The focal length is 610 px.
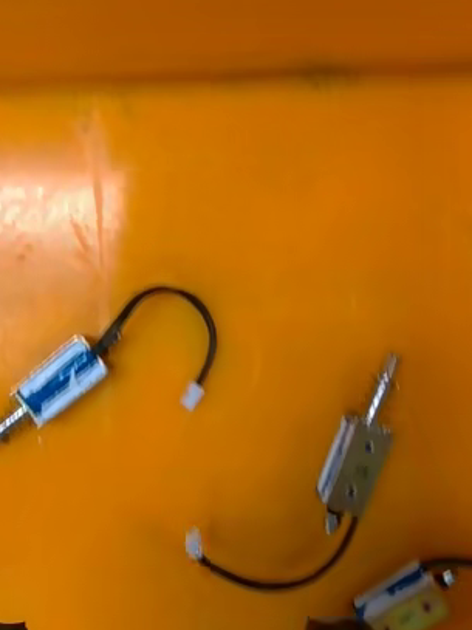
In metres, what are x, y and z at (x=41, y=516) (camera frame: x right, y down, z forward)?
(-0.068, 0.071, 0.204)

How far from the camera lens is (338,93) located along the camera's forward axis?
211 millimetres

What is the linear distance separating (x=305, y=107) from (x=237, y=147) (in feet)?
0.086

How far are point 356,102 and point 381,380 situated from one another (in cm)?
9.2

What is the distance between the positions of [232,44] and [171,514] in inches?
6.02

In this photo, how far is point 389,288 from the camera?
0.698 feet

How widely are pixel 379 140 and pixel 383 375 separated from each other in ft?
0.257

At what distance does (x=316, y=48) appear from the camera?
192 mm

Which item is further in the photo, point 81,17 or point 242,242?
point 242,242

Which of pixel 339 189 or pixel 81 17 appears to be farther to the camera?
pixel 339 189

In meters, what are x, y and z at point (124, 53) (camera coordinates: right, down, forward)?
(-0.034, -0.079, 0.186)

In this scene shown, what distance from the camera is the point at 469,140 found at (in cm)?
21.5

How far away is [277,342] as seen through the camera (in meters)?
0.210

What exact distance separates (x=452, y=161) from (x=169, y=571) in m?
0.171

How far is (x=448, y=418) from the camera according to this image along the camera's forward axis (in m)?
0.215

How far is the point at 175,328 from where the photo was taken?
20.7 centimetres

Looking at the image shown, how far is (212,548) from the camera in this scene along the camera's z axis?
0.210 meters

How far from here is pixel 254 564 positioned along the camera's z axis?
21.1 cm

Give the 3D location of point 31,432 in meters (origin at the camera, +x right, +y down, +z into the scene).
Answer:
(-0.071, 0.041, 0.203)

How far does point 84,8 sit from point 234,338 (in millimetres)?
108
